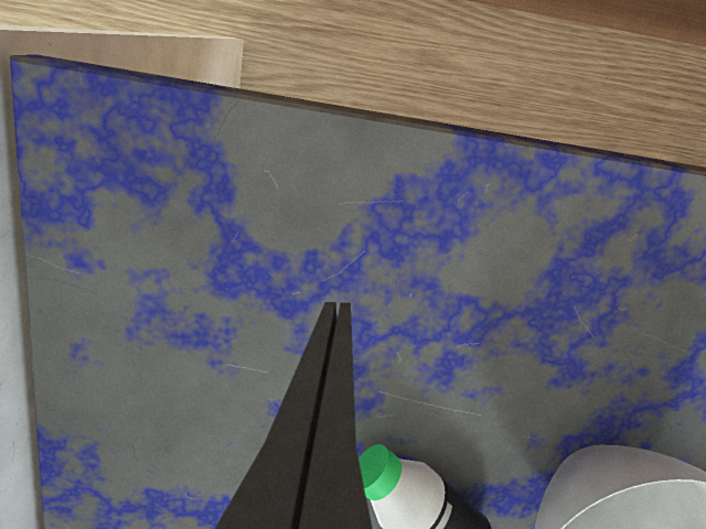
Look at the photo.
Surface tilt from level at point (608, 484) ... 79°
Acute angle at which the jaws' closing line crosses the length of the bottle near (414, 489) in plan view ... 48°
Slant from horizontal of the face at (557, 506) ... 72°
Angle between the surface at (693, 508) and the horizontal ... 60°
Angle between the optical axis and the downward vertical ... 23°
